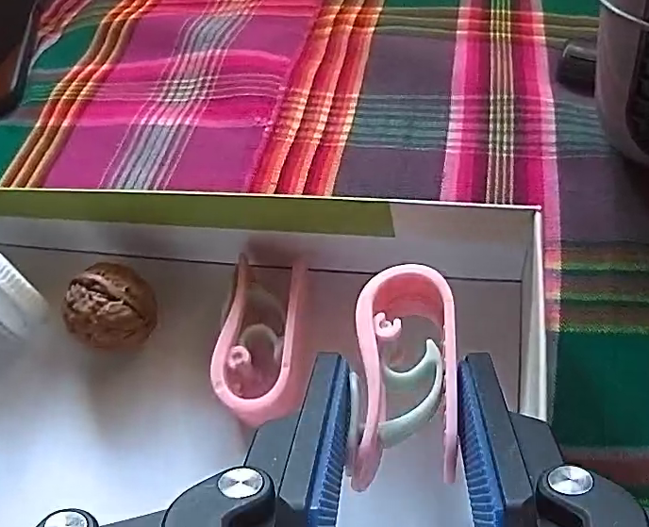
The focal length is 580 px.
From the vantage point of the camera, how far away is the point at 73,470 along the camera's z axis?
15.8cm

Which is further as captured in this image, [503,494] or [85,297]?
[85,297]

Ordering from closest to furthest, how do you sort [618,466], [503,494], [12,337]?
[503,494], [618,466], [12,337]

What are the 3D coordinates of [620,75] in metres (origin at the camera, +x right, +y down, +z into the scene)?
(0.087, -0.055, 0.150)

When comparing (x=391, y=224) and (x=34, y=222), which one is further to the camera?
(x=34, y=222)

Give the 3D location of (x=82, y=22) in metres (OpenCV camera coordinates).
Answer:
(-0.147, -0.139, 0.302)

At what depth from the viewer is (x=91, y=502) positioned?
152 millimetres

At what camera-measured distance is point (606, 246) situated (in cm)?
16.5

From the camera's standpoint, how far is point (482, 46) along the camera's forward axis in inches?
8.93

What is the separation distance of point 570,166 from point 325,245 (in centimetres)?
9.0

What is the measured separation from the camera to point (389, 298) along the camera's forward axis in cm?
12.9

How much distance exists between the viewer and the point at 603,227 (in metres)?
0.169

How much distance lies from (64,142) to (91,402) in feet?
0.420

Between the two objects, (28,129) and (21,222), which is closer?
(21,222)

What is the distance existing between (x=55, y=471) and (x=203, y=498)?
0.353 feet

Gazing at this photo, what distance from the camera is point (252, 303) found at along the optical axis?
0.529ft

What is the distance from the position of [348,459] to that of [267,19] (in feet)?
0.720

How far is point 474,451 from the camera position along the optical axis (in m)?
0.095

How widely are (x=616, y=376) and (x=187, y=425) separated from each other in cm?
12.1

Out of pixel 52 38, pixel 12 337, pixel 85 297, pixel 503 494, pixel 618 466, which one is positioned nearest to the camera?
pixel 503 494

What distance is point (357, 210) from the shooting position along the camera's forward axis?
5.87 inches

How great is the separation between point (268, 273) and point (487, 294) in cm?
6.4

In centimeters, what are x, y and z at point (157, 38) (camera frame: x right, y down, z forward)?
(-8.8, -11.2, 27.1)
